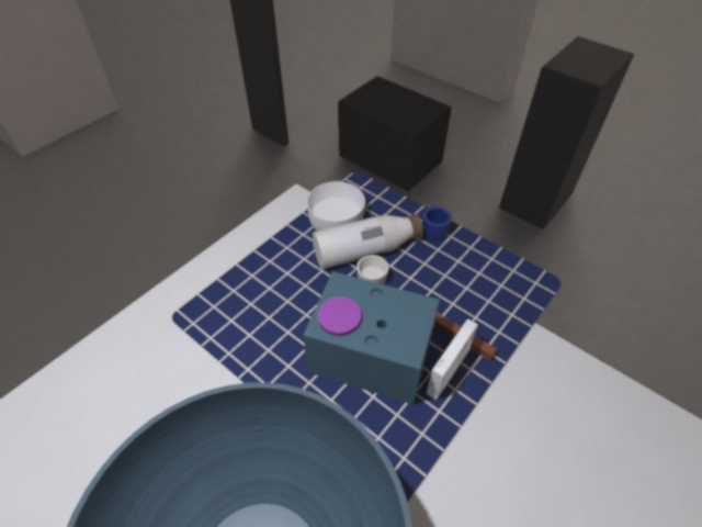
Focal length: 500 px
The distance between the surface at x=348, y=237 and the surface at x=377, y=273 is 2.3 inches.
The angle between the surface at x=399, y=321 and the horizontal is 0°.
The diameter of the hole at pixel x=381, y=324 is 0.4 inches.
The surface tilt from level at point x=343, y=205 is 0°.
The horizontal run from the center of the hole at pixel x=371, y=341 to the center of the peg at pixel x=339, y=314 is 1.6 inches.
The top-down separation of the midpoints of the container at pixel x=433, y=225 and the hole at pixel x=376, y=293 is 7.1 inches.
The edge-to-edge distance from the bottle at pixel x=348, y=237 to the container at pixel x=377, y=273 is 0.2 inches.
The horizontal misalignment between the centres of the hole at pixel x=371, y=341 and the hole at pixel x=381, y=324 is 0.9 inches.
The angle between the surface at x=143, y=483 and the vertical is 25°.
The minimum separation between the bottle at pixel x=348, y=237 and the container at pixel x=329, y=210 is 0.3 inches.
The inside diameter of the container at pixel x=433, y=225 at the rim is 1.1 inches.
